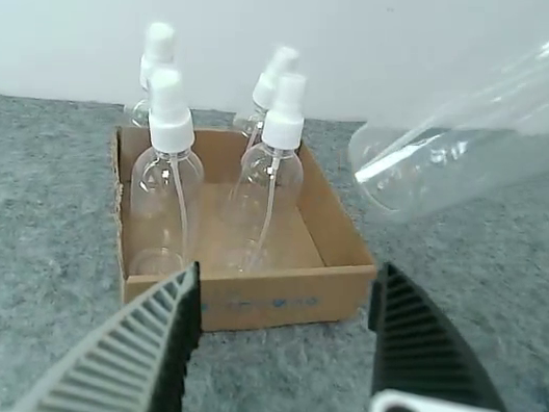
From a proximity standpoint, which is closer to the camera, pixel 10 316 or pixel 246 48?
pixel 10 316

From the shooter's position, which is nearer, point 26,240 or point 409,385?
point 409,385

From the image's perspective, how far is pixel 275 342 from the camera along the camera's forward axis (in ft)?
0.865

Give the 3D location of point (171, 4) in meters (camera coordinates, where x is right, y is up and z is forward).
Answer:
(-0.096, 0.186, 0.429)

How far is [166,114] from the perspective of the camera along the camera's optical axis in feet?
0.782

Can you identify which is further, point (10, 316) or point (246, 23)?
point (246, 23)

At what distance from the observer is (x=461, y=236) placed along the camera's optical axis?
0.361 m

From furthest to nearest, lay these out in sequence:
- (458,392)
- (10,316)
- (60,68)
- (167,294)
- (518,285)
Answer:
1. (60,68)
2. (518,285)
3. (10,316)
4. (167,294)
5. (458,392)

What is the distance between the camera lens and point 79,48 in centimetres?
43.2

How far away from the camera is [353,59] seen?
20.41 inches

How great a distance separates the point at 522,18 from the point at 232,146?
0.371 meters

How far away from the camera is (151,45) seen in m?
0.262

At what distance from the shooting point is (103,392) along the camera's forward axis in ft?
0.266

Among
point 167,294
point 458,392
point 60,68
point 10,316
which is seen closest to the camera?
point 458,392

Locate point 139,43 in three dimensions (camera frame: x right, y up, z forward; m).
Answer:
(-0.129, 0.155, 0.441)

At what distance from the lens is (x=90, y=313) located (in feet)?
0.833

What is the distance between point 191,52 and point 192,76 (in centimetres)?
2.7

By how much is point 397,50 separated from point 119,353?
0.502m

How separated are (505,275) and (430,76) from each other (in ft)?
0.936

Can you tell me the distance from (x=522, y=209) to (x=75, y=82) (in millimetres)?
422

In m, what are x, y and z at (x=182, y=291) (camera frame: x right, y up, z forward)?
(-0.022, -0.021, 0.113)

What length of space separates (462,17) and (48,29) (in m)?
0.415

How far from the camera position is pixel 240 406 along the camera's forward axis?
235 millimetres
